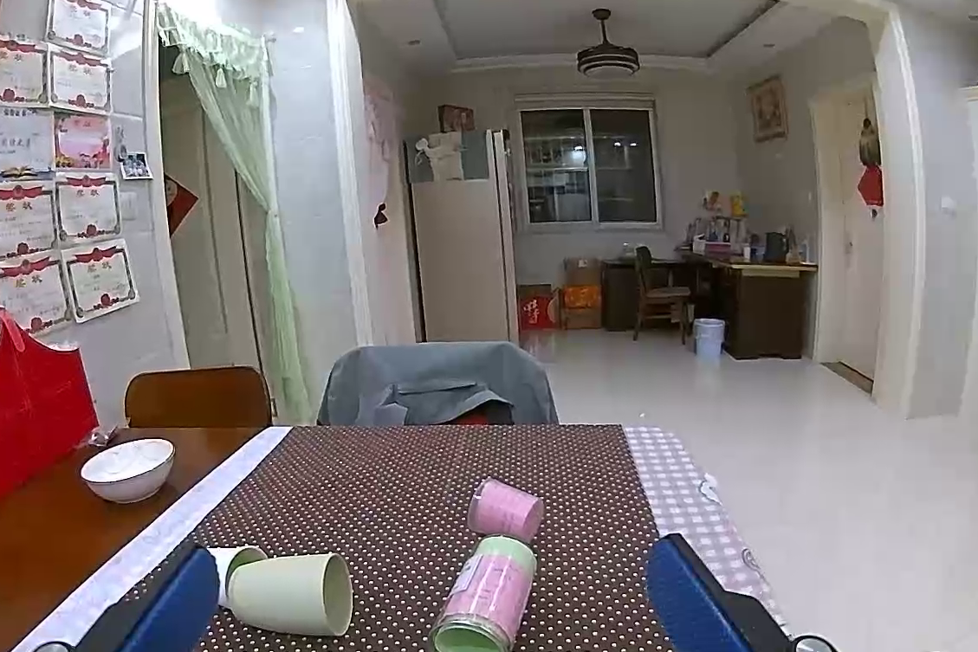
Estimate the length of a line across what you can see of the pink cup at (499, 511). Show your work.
Actual span ≈ 8.1 cm
Edge pixels: (471, 501), (539, 526)
Apparent span = √((539 - 471)² + (526 - 501)²) = 72 px
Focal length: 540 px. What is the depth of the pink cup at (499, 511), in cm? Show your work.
Distance = focal length × actual span / apparent span = 540 × 8.1 / 72 = 60.8 cm
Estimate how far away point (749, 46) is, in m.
3.029
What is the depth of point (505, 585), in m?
0.431
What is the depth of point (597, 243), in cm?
484.6
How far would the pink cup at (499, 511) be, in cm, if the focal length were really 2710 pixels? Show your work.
Distance = focal length × actual span / apparent span = 2710 × 8.1 / 72 = 304.9 cm
